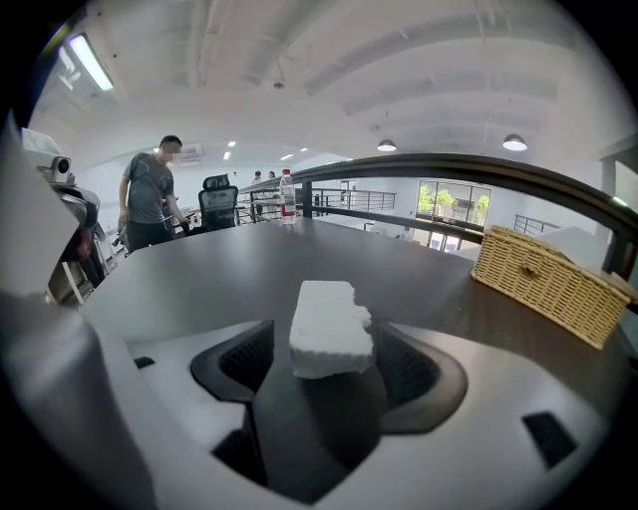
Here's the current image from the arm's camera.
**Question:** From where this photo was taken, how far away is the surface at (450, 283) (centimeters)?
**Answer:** Approximately 21.3 cm.

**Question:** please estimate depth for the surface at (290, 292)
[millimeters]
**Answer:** Approximately 206 mm.

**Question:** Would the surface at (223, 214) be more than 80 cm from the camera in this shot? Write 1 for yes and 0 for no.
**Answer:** 1

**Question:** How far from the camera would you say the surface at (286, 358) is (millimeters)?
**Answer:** Approximately 114 mm.

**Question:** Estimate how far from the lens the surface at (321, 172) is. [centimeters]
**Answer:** Approximately 75.9 cm.

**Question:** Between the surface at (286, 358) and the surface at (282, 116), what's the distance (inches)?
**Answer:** Approximately 176.7 in.

